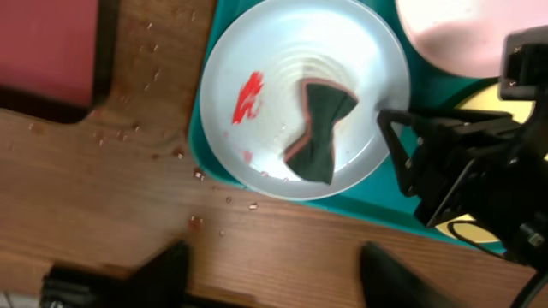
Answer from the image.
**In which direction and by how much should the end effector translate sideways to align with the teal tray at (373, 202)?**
Right 111mm

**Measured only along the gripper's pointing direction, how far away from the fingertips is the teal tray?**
Approximately 186mm

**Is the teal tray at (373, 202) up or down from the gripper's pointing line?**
Down

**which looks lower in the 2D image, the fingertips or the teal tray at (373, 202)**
The fingertips

